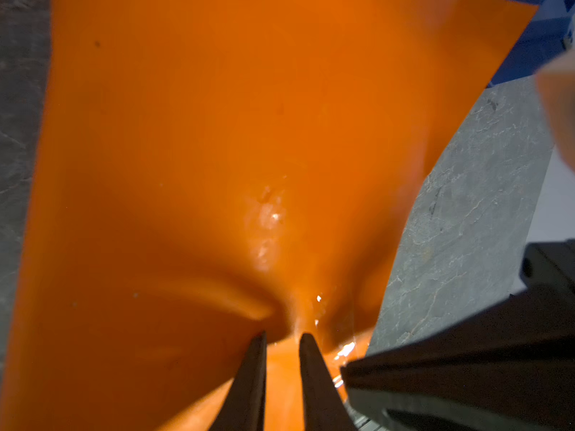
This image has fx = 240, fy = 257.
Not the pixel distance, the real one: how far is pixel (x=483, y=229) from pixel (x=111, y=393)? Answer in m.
About 0.450 m
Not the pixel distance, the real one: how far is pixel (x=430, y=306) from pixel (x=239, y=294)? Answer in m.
About 0.339 m
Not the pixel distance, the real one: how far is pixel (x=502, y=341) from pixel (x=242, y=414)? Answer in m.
About 0.081 m
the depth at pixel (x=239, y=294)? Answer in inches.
About 3.2 in
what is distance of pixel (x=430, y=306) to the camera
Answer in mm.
About 336 mm
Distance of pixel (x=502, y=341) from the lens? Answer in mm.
About 79 mm
